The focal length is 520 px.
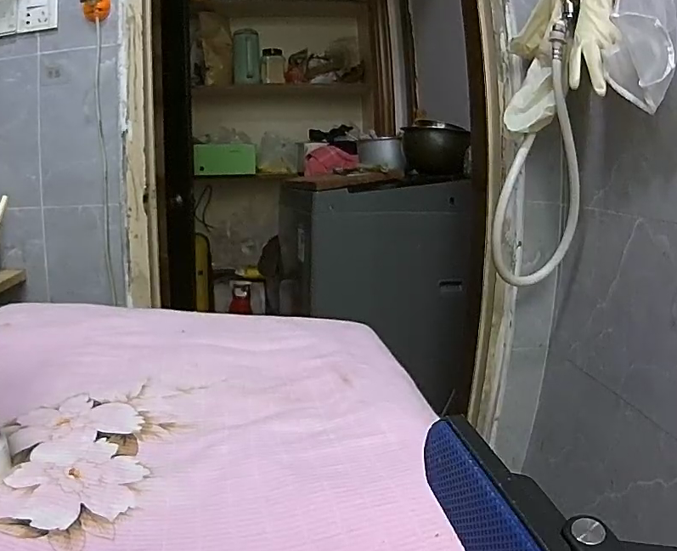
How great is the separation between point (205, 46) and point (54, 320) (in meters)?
1.810

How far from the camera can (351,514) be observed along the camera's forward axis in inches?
10.50

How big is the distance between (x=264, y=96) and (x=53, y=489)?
6.948 feet

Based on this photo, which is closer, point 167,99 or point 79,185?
point 79,185

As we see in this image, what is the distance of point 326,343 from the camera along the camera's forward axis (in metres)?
0.551

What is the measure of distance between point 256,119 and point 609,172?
65.34 inches

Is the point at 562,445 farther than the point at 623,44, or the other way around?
the point at 562,445

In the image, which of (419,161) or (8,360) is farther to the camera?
(419,161)

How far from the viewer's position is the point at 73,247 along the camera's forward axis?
87.8 cm

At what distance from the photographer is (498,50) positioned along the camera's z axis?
3.140 ft

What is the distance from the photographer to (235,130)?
7.118ft

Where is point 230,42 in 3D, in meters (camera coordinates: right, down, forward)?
(-0.425, -1.010, 2.070)

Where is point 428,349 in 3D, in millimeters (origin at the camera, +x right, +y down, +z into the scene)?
(258, 205, 1452)

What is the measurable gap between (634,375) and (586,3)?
59.3 centimetres

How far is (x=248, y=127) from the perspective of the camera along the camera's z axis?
2.176 meters

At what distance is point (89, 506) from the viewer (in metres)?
0.252

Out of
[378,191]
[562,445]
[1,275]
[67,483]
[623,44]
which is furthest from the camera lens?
[378,191]

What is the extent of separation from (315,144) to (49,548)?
1.993 metres

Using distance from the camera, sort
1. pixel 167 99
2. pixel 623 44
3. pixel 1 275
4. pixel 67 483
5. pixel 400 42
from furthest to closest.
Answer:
pixel 400 42
pixel 167 99
pixel 1 275
pixel 623 44
pixel 67 483

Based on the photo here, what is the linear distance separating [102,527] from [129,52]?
0.849 metres

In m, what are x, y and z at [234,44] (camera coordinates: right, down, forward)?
(-0.411, -0.997, 2.072)

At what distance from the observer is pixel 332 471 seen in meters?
0.310

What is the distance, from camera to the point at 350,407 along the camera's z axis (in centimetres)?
40.1
